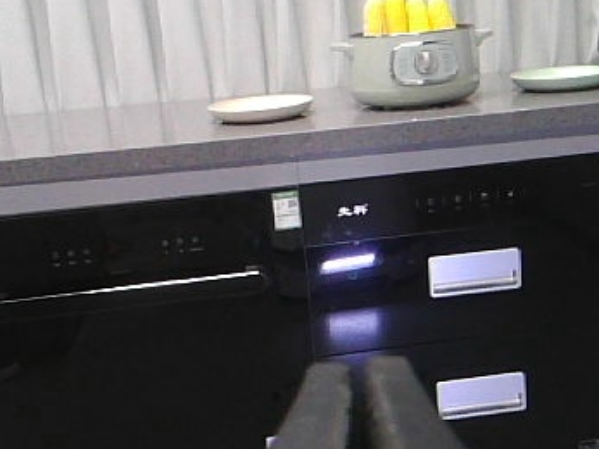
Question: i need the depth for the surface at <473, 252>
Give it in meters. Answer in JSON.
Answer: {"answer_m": 1.46}

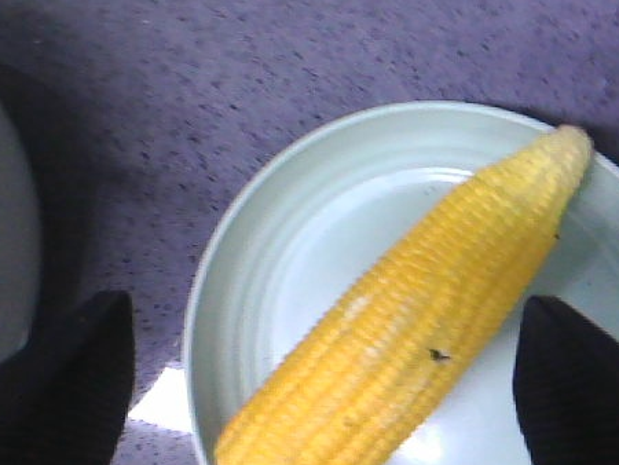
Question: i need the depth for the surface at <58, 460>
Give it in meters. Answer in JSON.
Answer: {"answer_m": 0.09}

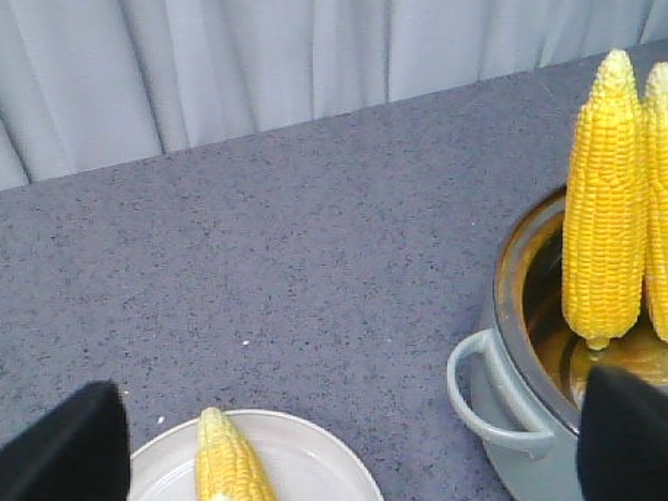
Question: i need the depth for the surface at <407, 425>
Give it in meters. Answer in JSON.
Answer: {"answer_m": 0.51}

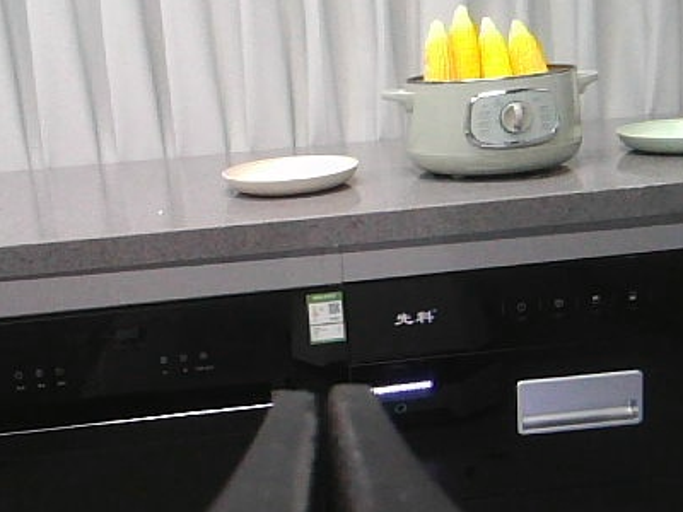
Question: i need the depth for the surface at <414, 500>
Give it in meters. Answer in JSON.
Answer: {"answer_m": 0.09}

